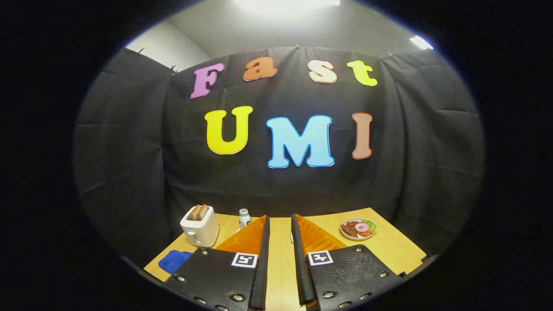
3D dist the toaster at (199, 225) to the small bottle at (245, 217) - 217 millimeters
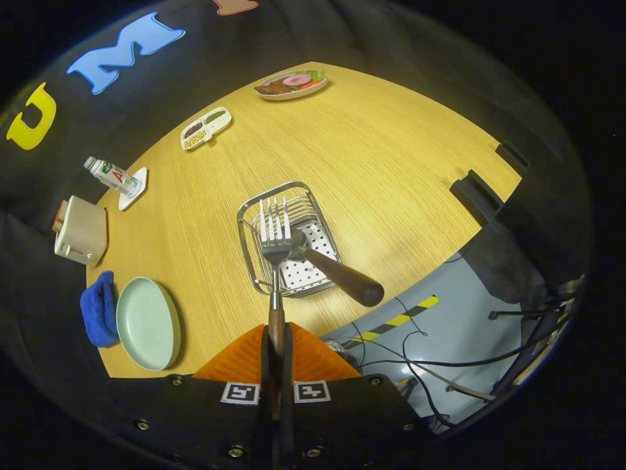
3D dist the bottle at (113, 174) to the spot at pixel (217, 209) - 408 millimeters
